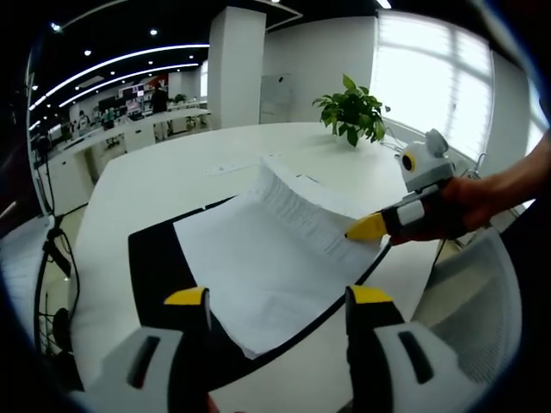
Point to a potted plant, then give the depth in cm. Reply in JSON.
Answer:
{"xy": [353, 108], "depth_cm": 76.3}

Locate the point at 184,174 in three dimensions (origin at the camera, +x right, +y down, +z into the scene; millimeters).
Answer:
(-289, -100, 506)

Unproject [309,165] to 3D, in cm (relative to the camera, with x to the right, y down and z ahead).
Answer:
(10.9, -14.1, 60.7)

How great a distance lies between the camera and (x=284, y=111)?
3095 mm

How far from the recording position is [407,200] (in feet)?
0.60

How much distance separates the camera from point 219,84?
7.245 feet

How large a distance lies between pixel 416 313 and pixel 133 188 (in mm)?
744

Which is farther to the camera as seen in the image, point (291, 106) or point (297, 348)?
point (291, 106)

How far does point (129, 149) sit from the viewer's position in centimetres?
155.4

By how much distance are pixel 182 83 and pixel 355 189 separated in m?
8.04

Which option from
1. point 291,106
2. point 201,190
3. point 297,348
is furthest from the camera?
point 291,106

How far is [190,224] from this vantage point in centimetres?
32.7

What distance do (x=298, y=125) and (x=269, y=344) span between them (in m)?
1.35

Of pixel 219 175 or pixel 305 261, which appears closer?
pixel 305 261

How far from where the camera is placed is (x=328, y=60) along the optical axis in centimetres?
207.0

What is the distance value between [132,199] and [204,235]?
0.951ft

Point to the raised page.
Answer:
(301,207)

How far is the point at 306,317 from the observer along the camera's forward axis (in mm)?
199

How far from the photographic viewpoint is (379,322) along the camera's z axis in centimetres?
5.8
